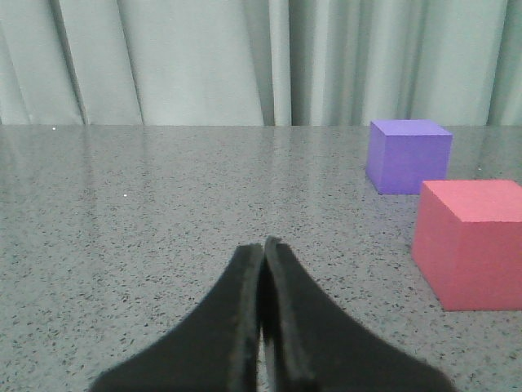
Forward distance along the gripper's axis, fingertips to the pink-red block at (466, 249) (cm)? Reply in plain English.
It's 9.8 cm.
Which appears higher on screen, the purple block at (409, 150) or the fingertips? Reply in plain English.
The purple block at (409, 150) is higher in the 2D image.
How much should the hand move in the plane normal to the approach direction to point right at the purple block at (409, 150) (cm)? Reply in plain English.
To center the purple block at (409, 150) on the tool axis, the gripper moves 14.1 cm to the right and 3.5 cm down.
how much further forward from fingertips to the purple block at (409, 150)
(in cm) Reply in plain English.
I'd say 26.2 cm.
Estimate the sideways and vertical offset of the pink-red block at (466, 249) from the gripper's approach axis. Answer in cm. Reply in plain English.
Go 11.5 cm to the right and 4.3 cm down.
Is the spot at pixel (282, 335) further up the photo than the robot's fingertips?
No.
